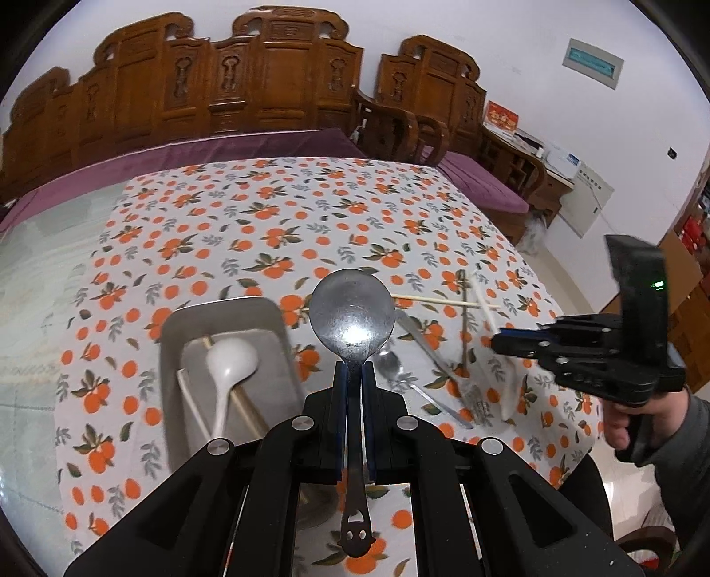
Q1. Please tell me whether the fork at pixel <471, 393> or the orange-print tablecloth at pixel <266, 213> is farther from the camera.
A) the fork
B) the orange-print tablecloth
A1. B

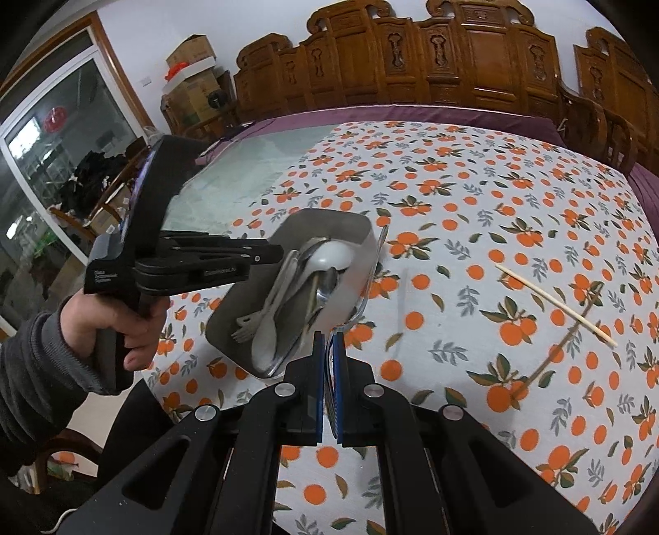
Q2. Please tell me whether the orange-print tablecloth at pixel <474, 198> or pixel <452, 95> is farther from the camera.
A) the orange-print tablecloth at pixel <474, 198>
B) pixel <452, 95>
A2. B

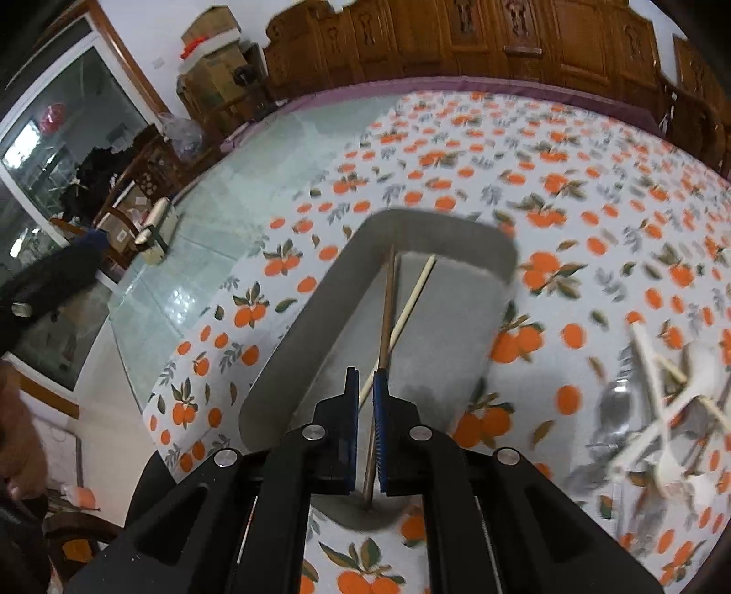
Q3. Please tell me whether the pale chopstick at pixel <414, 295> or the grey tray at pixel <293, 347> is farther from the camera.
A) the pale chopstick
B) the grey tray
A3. A

